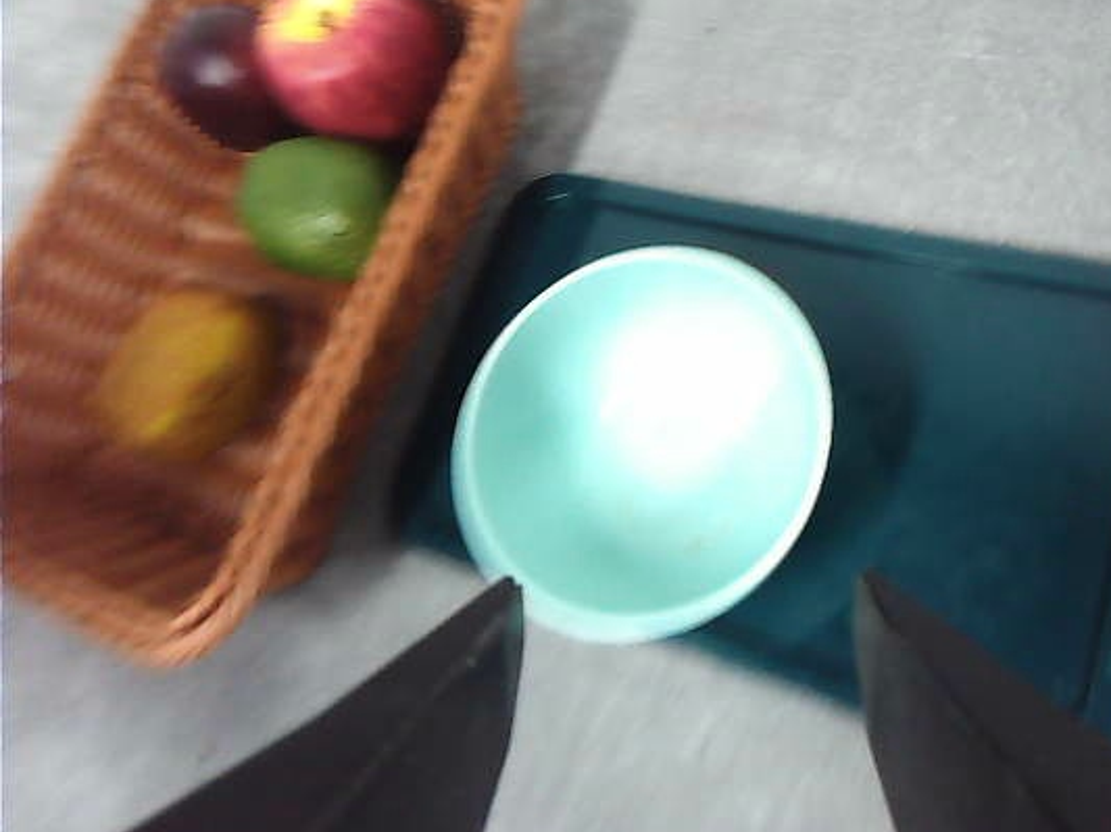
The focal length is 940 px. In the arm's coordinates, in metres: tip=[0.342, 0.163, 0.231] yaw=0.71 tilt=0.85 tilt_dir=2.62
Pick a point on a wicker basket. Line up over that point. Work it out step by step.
Wicker basket: at (126, 551)
Going straight down, the gripper lands at: (909, 717)
Offset right in the picture ~ -0.284 m
Offset up in the picture ~ 0.062 m
Picture right, in the arm's axes = (cos(yaw), sin(yaw)) = (cos(0.71), sin(0.71)) = (0.758, 0.652)
Picture up, in the arm's axes = (-sin(yaw), cos(yaw)) = (-0.652, 0.758)
Move = offset right * picture right + offset up * picture up = -0.284 * (0.758, 0.652) + 0.062 * (-0.652, 0.758) = (-0.256, -0.138) m
Goal = tip + move = (0.342, 0.163) + (-0.256, -0.138) = (0.086, 0.025) m
Length of the move = sqrt((-0.256)**2 + (-0.138)**2) = 0.291 m
Already lined up (within 0.02 m)? 0.291 >= 0.02, so no
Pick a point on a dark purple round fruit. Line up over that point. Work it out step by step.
Dark purple round fruit: at (215, 76)
Going straight down, the gripper lands at: (909, 717)
Offset right in the picture ~ -0.237 m
Offset up in the picture ~ 0.239 m
Picture right, in the arm's axes = (cos(yaw), sin(yaw)) = (cos(0.71), sin(0.71)) = (0.758, 0.652)
Picture up, in the arm's axes = (-sin(yaw), cos(yaw)) = (-0.652, 0.758)
Move = offset right * picture right + offset up * picture up = -0.237 * (0.758, 0.652) + 0.239 * (-0.652, 0.758) = (-0.335, 0.027) m
Goal = tip + move = (0.342, 0.163) + (-0.335, 0.027) = (0.007, 0.190) m
Length of the move = sqrt((-0.335)**2 + 0.027**2) = 0.336 m
Already lined up (within 0.02 m)? 0.336 >= 0.02, so no
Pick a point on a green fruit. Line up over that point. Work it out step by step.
Green fruit: at (315, 205)
Going straight down, the gripper lands at: (909, 717)
Offset right in the picture ~ -0.193 m
Offset up in the picture ~ 0.180 m
Picture right, in the arm's axes = (cos(yaw), sin(yaw)) = (cos(0.71), sin(0.71)) = (0.758, 0.652)
Picture up, in the arm's axes = (-sin(yaw), cos(yaw)) = (-0.652, 0.758)
Move = offset right * picture right + offset up * picture up = -0.193 * (0.758, 0.652) + 0.180 * (-0.652, 0.758) = (-0.264, 0.011) m
Goal = tip + move = (0.342, 0.163) + (-0.264, 0.011) = (0.078, 0.174) m
Length of the move = sqrt((-0.264)**2 + 0.011**2) = 0.264 m
Already lined up (within 0.02 m)? 0.264 >= 0.02, so no
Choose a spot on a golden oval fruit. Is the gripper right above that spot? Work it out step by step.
Golden oval fruit: at (184, 378)
Going straight down, the gripper lands at: (909, 717)
Offset right in the picture ~ -0.250 m
Offset up in the picture ~ 0.121 m
Picture right, in the arm's axes = (cos(yaw), sin(yaw)) = (cos(0.71), sin(0.71)) = (0.758, 0.652)
Picture up, in the arm's axes = (-sin(yaw), cos(yaw)) = (-0.652, 0.758)
Move = offset right * picture right + offset up * picture up = -0.250 * (0.758, 0.652) + 0.121 * (-0.652, 0.758) = (-0.268, -0.071) m
Goal = tip + move = (0.342, 0.163) + (-0.268, -0.071) = (0.074, 0.092) m
Length of the move = sqrt((-0.268)**2 + (-0.071)**2) = 0.277 m
Lined up (within 0.02 m)? 0.277 >= 0.02, so no
